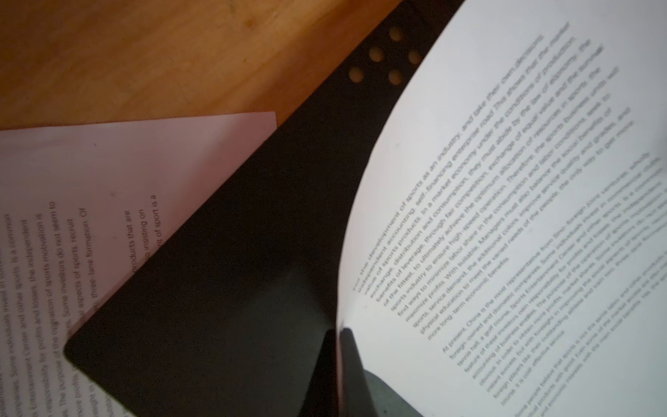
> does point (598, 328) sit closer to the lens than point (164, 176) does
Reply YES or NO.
NO.
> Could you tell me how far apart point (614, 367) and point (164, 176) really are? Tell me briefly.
roughly 272 mm
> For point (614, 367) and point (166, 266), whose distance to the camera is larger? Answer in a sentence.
It's point (614, 367).
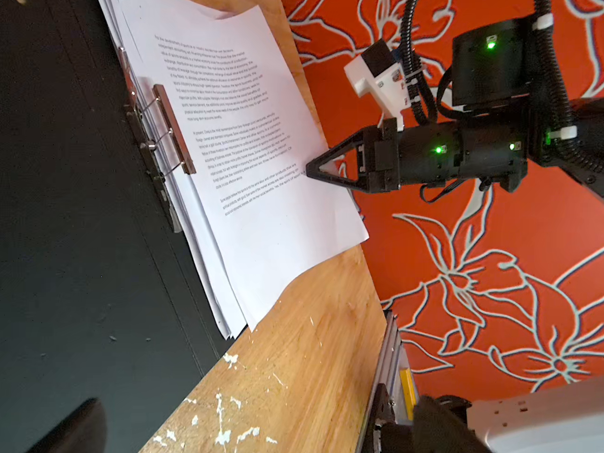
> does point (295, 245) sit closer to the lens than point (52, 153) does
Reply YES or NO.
NO.
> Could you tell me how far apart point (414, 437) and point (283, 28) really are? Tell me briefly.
roughly 620 mm
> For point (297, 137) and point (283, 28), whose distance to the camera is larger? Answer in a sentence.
It's point (283, 28).
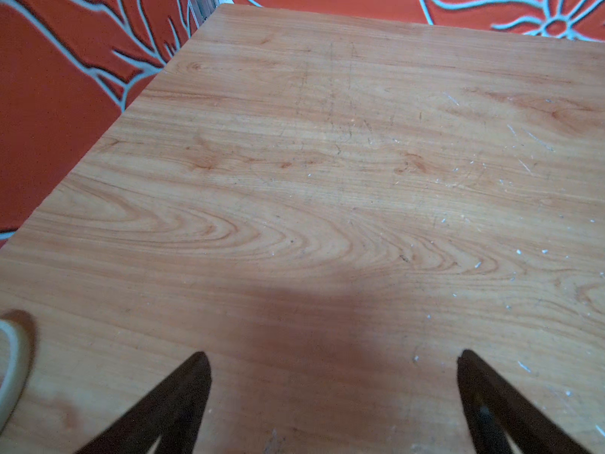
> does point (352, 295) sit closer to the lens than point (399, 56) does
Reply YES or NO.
YES.
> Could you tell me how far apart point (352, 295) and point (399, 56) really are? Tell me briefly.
roughly 279 mm
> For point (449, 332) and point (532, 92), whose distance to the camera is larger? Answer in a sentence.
It's point (532, 92).
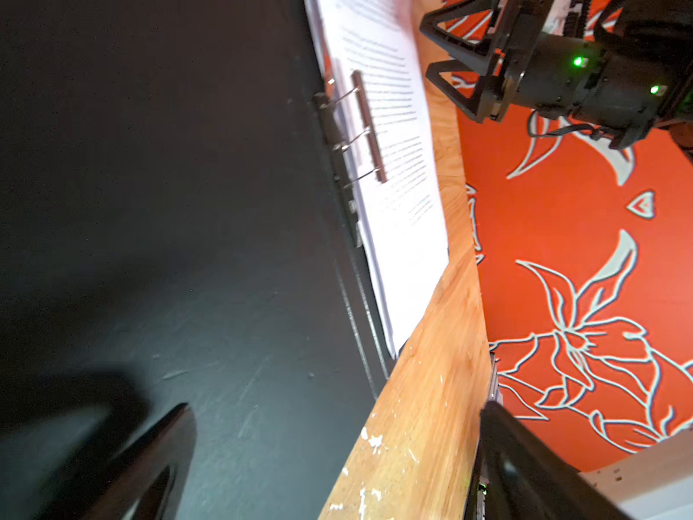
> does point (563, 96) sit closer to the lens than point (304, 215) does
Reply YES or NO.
NO.
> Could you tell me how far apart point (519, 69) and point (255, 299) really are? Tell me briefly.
roughly 276 mm
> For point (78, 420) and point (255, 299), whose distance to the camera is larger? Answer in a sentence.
It's point (255, 299).
